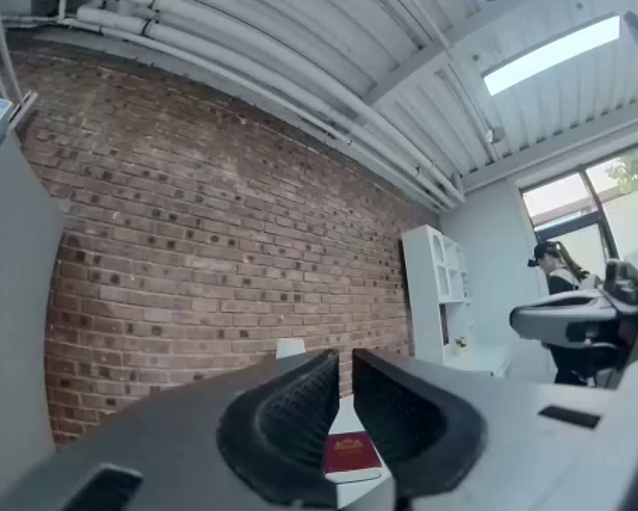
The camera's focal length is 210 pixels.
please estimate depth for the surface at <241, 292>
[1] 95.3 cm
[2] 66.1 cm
[1] 95.3 cm

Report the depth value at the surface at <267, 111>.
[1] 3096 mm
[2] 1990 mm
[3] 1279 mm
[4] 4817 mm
[3] 1279 mm

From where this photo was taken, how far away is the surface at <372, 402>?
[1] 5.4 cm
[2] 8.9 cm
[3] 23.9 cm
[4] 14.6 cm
[2] 8.9 cm

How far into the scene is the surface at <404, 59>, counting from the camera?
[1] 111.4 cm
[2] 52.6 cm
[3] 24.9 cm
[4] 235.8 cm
[1] 111.4 cm

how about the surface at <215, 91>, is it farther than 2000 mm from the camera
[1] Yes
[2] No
[2] No

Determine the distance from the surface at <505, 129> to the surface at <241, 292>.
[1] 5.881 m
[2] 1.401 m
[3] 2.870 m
[3] 2.870 m

